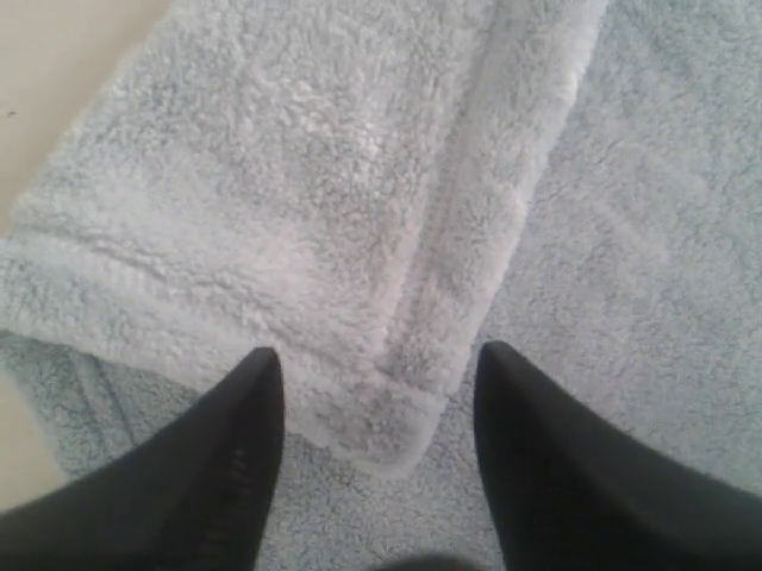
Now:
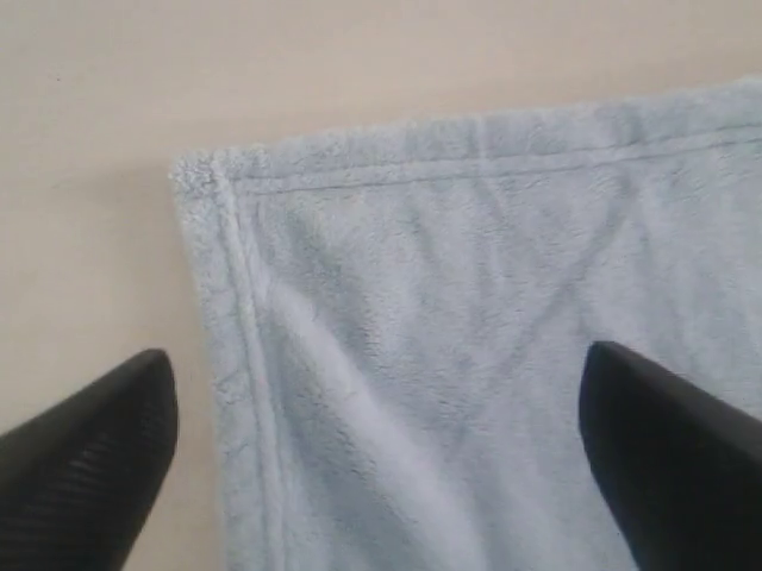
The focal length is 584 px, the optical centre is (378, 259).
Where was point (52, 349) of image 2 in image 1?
out of view
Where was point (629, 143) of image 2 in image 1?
out of view
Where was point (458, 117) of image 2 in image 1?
out of view
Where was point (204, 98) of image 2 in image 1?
out of view
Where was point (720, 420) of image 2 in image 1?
on the gripper
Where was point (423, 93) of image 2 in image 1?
out of view
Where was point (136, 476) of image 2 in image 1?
on the gripper
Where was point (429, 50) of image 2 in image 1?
out of view
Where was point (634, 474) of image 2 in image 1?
on the gripper
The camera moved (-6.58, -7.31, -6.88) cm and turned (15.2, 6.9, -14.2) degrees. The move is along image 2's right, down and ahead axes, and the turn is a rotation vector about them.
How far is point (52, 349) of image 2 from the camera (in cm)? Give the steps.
In image 1: out of view, so can't triangulate
Estimated depth ~ 22.2 cm
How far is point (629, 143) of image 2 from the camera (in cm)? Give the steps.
In image 1: out of view, so can't triangulate
Estimated depth ~ 23.7 cm
